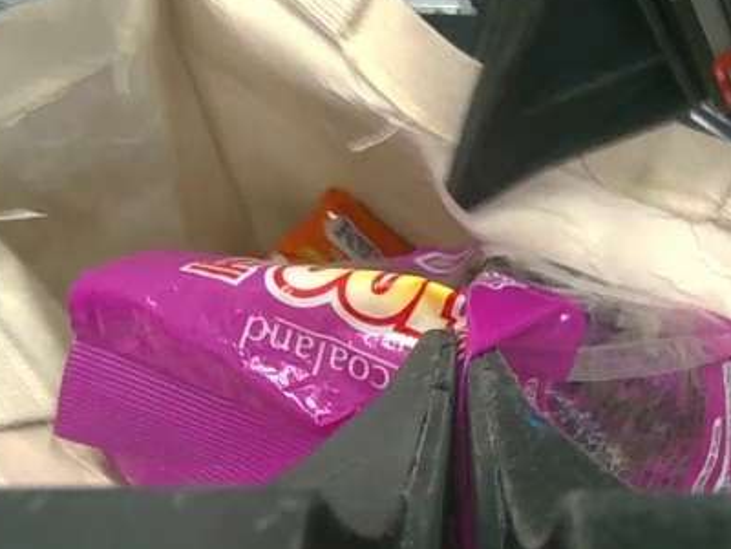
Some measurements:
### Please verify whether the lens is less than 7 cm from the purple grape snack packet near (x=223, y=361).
no

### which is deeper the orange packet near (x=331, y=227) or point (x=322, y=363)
orange packet near (x=331, y=227)

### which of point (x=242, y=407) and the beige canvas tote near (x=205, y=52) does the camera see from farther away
beige canvas tote near (x=205, y=52)

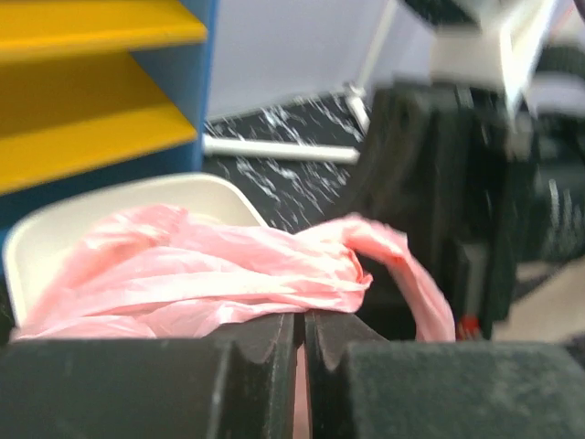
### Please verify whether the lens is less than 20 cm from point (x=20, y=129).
no

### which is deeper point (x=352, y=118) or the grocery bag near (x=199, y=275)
point (x=352, y=118)

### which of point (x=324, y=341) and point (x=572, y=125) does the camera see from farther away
point (x=572, y=125)

